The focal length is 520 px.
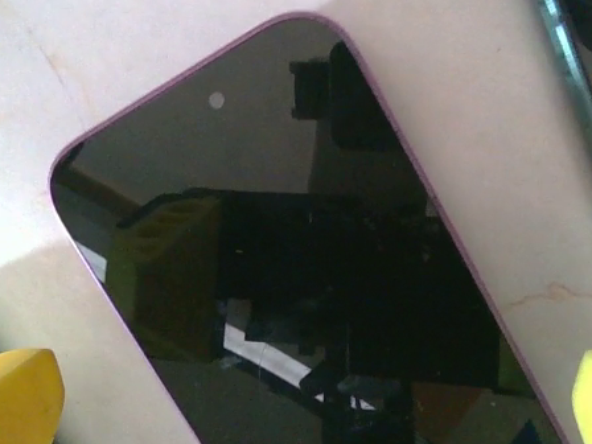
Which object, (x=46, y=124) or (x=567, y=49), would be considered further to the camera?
(x=46, y=124)

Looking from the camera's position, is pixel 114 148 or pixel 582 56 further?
pixel 114 148

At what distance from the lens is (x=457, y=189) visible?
0.361ft

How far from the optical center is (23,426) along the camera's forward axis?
3.47 inches

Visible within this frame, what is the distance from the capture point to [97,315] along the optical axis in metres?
0.126

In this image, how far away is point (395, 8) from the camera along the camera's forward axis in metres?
0.104

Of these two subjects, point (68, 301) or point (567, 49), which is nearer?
point (567, 49)

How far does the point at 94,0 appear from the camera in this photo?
4.35 inches

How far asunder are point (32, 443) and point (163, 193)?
5.3 cm

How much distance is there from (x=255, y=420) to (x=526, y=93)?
0.311 feet

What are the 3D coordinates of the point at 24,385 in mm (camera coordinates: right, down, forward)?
(-45, 27, 88)

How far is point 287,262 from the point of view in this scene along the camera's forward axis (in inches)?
4.58

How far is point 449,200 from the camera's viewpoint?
0.111 meters

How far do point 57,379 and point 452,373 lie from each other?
8.1 centimetres

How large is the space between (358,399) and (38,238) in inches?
3.29

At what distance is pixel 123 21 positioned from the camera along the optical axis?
4.36 inches

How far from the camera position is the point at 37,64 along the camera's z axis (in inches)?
4.53

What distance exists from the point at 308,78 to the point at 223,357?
66 mm

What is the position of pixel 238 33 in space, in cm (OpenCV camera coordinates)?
(-1.2, -4.0, 10.8)

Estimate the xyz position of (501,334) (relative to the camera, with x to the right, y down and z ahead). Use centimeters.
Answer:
(4.5, 2.5, 11.4)
